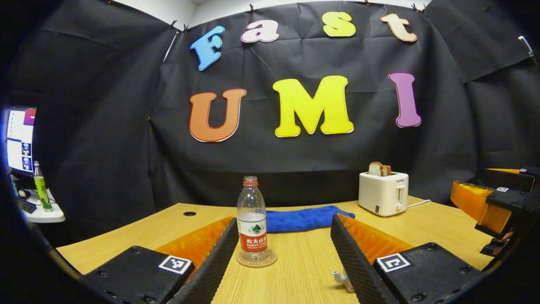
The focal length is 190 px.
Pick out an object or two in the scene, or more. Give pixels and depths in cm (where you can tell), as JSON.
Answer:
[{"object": "round coaster", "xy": [257, 260], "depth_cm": 32.8}, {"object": "water bottle", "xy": [252, 220]}]

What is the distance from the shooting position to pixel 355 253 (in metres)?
0.08

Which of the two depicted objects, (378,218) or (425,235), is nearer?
(425,235)

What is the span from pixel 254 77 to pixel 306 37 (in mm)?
403

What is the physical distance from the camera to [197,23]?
42.67 inches

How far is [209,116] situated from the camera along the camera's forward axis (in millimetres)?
863

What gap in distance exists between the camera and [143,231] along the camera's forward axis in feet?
1.36

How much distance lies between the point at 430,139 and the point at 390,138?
8.45 inches

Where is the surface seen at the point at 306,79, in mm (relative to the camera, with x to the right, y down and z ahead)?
(167, -385, 792)

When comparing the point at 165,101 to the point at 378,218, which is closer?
the point at 378,218

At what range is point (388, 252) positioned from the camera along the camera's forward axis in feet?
0.25

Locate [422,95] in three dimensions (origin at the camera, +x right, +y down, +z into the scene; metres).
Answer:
(0.734, -0.304, 0.630)

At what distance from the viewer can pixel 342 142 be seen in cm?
73.9

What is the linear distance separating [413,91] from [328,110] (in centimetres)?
46.3

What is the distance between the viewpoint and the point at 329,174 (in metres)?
0.75

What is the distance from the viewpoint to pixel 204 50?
95.0cm

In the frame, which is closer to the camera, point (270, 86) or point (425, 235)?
point (425, 235)

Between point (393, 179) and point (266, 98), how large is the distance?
65.4 centimetres
